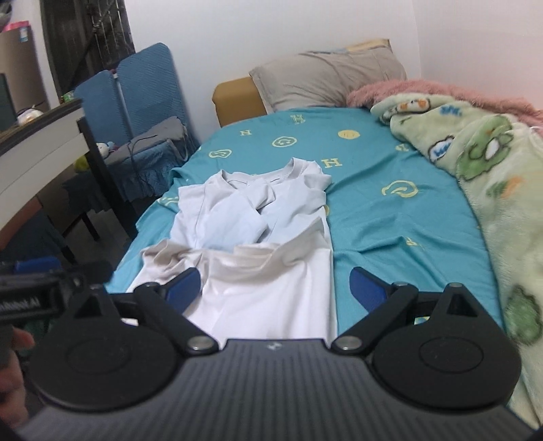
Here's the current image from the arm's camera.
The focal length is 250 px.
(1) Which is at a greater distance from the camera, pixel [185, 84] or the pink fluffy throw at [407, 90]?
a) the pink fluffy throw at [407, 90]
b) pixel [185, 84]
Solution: b
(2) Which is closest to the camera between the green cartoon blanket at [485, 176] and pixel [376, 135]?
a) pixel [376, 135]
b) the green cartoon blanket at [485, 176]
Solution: b
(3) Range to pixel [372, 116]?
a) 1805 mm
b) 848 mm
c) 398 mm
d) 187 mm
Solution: b
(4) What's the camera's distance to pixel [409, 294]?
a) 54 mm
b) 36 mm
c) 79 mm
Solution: c
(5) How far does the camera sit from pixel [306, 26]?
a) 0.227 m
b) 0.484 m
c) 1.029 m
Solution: c
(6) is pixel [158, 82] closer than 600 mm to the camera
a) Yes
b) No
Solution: b
